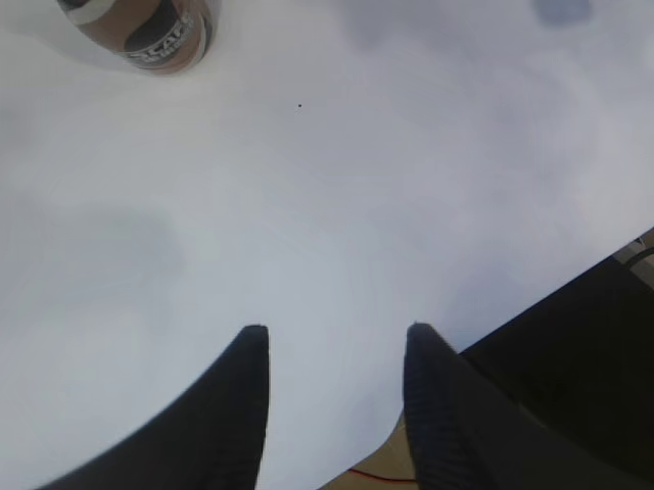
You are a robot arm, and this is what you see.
The distance from the camera to the spot at (542,148) is 12.7 in.
The 3D distance between the spot at (208,324) and the spot at (312,436) comes to 4.1 in.
Looking through the camera, the spot at (312,436) is about 13.4 in away.
The spot at (276,317) sits 13.1 in from the camera.
